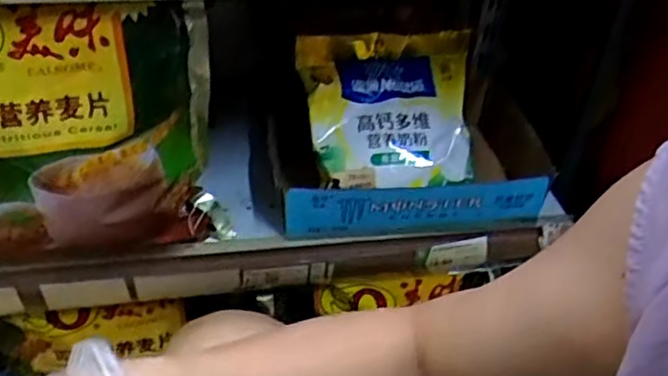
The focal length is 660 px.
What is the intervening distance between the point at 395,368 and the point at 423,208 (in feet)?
0.778

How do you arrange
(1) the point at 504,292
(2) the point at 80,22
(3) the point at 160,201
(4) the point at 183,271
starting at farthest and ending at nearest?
(4) the point at 183,271, (3) the point at 160,201, (2) the point at 80,22, (1) the point at 504,292

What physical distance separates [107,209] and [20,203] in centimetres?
6.1

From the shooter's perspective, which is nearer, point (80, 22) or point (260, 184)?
point (80, 22)

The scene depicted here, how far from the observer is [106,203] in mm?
498

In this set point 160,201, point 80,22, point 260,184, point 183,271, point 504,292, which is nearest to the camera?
point 504,292

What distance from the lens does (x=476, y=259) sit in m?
0.641

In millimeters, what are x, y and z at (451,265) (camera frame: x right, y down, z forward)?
(114, 75, 637)

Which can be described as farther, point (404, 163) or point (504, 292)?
point (404, 163)

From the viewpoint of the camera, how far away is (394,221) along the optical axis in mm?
601

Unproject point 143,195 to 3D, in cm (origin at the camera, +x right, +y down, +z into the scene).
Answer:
(-14.8, 0.6, 51.2)

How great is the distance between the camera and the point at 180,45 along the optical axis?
1.551 ft

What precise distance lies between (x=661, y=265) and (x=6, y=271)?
0.512 meters

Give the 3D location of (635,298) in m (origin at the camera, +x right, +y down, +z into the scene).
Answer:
(0.118, 0.043, 0.257)

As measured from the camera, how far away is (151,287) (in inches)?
23.04

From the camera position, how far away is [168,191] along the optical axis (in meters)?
0.528

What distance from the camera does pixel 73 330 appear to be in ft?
2.024

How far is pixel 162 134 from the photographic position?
0.508m

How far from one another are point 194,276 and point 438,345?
0.924 ft

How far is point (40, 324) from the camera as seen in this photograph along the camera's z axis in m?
0.606

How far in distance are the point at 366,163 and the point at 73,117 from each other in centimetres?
24.6

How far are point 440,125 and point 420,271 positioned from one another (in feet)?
0.465

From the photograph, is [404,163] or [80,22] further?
[404,163]
